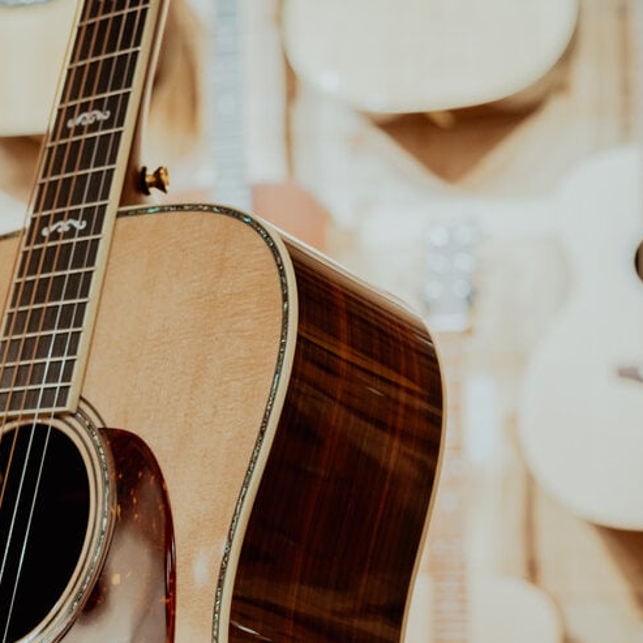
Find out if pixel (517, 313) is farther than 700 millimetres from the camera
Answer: Yes
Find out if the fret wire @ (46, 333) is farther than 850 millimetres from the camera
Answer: Yes
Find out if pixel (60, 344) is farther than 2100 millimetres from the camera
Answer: No
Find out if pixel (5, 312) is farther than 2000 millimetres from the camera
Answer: No
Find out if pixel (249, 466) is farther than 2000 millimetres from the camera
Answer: No
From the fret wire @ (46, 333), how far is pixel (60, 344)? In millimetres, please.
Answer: About 16 millimetres
